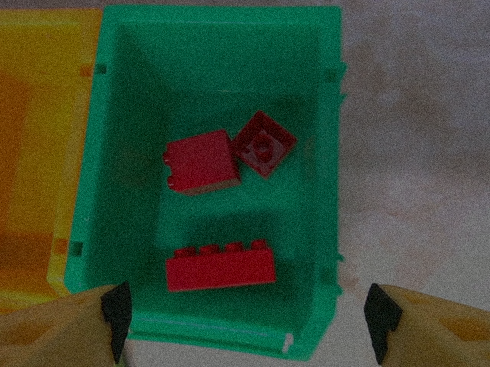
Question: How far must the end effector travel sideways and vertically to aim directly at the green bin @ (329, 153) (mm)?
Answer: right 37; up 28

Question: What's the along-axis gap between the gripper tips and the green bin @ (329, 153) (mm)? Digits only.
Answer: 58

